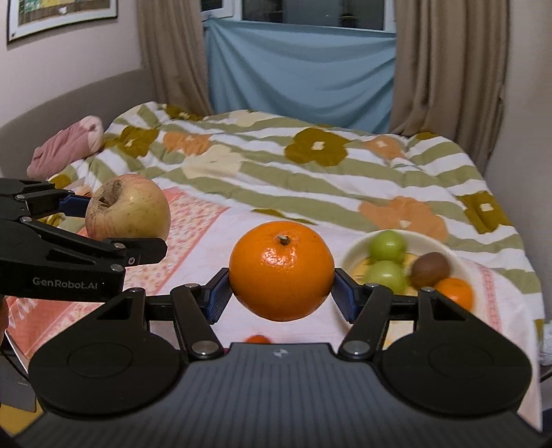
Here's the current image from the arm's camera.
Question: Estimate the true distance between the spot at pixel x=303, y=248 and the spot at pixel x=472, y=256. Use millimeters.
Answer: 668mm.

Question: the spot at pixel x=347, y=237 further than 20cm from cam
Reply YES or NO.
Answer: YES.

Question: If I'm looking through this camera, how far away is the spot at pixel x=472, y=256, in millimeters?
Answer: 544mm.

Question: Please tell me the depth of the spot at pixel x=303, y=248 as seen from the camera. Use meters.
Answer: 0.123m.

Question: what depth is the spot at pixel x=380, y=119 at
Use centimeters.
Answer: 137.5cm.

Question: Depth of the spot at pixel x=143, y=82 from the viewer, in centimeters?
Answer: 132.6cm.

